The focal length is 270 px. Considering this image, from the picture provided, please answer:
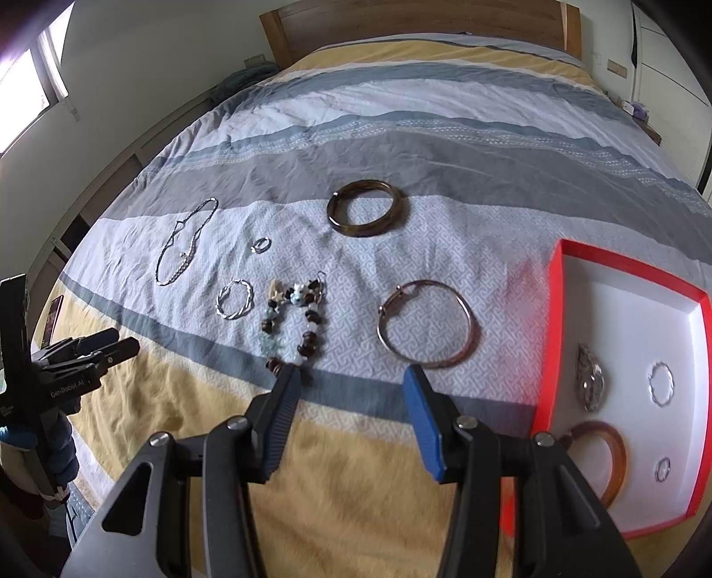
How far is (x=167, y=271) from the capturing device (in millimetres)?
293

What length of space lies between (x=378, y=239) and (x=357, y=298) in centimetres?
6.3

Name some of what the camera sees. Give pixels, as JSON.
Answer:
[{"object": "amber bangle", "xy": [610, 463]}, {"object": "small silver ring", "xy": [260, 246]}, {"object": "red box", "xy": [623, 382]}, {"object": "window", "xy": [26, 84]}, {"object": "beaded bracelet", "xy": [293, 329]}, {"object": "dark brown bangle", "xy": [365, 208]}]

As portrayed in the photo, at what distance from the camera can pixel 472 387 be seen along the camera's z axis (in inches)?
6.21

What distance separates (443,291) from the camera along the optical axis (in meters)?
0.199

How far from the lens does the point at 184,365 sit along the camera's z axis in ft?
0.693

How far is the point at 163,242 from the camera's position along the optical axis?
33.8cm

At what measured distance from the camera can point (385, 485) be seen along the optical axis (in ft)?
0.434

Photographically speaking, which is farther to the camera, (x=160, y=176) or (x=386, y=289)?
(x=160, y=176)

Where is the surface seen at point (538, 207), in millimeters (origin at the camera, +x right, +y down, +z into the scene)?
(190, -94, 220)

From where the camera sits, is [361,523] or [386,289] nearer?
[361,523]

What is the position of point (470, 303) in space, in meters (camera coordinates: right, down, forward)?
(0.087, 0.003, 0.189)

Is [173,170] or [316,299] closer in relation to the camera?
[316,299]

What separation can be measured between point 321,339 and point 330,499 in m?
0.111

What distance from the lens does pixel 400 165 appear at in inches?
11.51

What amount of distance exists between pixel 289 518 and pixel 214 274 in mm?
238

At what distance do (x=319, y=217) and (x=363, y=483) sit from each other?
0.792ft

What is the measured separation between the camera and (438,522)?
11.4cm
